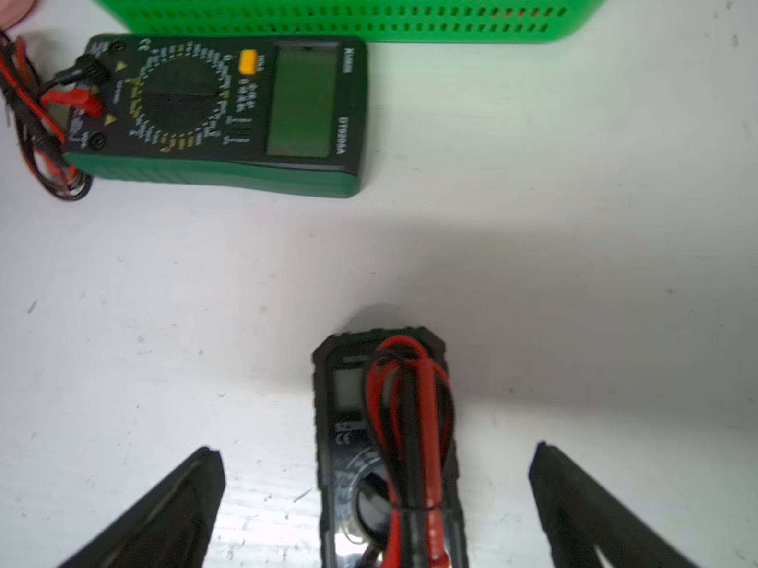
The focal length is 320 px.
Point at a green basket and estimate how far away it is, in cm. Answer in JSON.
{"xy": [373, 16], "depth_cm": 18.6}
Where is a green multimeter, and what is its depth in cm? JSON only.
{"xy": [245, 112], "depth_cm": 17.6}
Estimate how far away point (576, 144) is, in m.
0.197
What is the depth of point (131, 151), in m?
0.175
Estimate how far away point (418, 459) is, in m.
0.129
